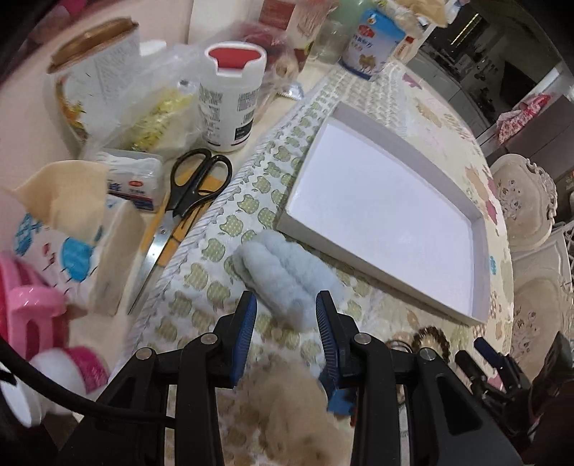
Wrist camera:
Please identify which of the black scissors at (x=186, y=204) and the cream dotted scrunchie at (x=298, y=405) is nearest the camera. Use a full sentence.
Measured from the camera, the closer of the black scissors at (x=186, y=204) and the cream dotted scrunchie at (x=298, y=405) is the cream dotted scrunchie.

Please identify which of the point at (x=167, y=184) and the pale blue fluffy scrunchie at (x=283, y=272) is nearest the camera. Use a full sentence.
Measured from the camera, the closer of the point at (x=167, y=184) and the pale blue fluffy scrunchie at (x=283, y=272) is the pale blue fluffy scrunchie at (x=283, y=272).

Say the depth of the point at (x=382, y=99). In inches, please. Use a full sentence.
The point at (x=382, y=99) appears at a camera distance of 14.3 inches.

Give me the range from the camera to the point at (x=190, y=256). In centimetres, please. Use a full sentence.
The point at (x=190, y=256) has a depth from the camera of 16.4 centimetres.

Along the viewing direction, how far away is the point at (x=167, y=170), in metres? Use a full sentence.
The z-distance from the camera to the point at (x=167, y=170) is 0.180 metres.

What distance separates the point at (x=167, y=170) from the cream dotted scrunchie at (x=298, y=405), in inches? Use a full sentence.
As the crow flies, the point at (x=167, y=170) to the cream dotted scrunchie at (x=298, y=405) is 8.4 inches.

